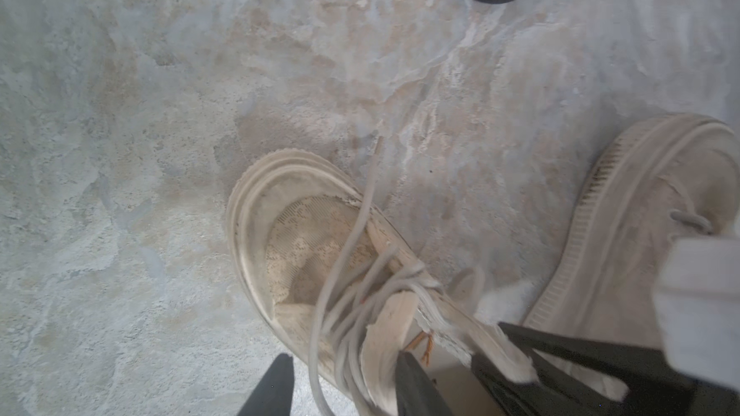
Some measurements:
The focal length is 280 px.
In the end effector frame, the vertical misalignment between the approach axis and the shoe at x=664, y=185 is 1.0 cm up.
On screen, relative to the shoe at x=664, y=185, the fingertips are lower.
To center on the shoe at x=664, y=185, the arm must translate right.
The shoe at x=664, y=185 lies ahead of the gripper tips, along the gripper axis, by 11.7 cm.
